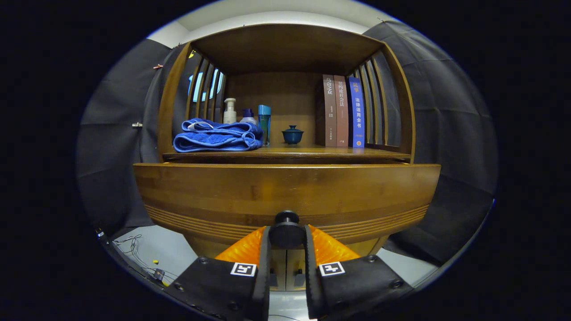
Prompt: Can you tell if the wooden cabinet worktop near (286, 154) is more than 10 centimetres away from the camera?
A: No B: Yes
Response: B

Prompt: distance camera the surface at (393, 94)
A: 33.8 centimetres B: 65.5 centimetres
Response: B

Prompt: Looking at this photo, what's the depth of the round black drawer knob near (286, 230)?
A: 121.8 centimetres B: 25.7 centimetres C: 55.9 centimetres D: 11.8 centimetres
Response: D

